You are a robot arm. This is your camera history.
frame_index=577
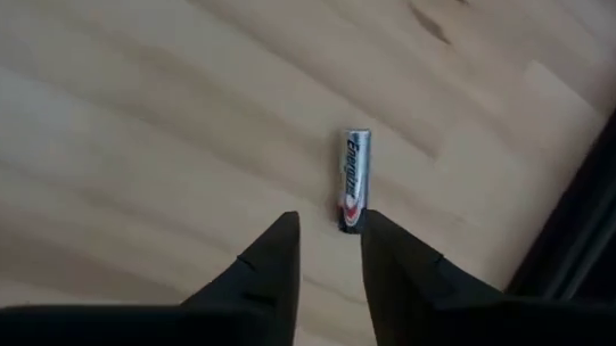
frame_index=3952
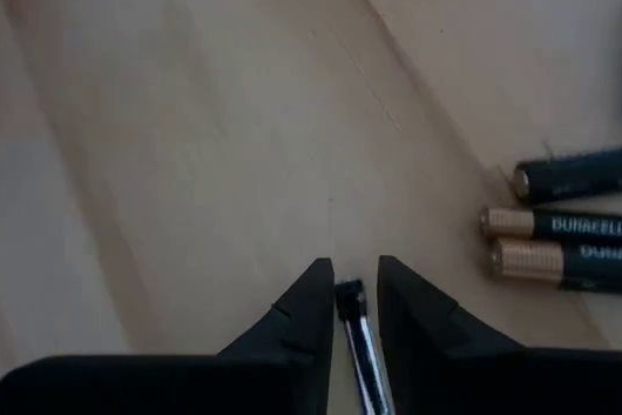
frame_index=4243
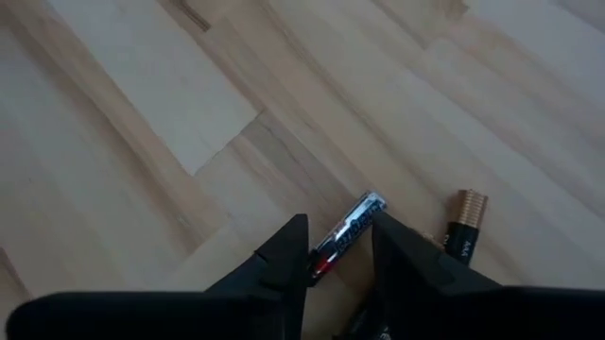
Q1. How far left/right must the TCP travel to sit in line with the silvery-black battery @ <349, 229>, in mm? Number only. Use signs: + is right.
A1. +6

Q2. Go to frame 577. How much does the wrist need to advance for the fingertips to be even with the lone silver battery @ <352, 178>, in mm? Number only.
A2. 70

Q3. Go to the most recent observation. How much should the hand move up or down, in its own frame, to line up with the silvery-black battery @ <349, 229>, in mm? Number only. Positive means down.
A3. +6

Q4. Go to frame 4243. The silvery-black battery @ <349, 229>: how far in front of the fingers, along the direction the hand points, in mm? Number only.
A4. 5

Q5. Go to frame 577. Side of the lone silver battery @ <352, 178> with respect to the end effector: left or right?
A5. right

